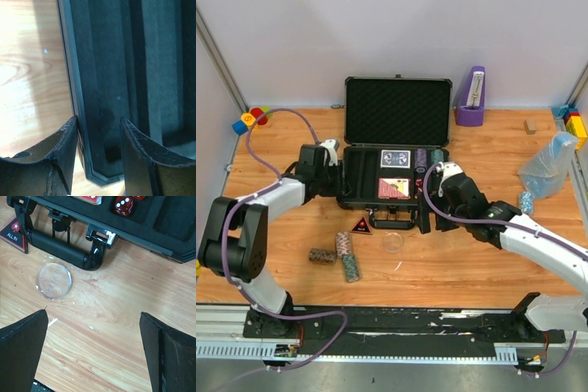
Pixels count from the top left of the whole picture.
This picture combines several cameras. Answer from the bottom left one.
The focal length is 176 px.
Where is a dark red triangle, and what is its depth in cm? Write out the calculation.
Position in the image: (13, 232)
Edges: (5, 224), (28, 249)
Apparent span = sqrt((28 - 5)**2 + (249 - 224)**2) = 34 px
True span ~ 5.6 cm
Distance = focal length * true span / apparent span = 176 * 5.6 / 34 = 29.0 cm
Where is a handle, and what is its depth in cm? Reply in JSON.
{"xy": [57, 241], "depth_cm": 24.5}
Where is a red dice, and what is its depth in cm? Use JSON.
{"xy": [123, 204], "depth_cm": 19.2}
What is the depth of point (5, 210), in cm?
28.6
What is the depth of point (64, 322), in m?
0.28
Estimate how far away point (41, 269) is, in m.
0.28
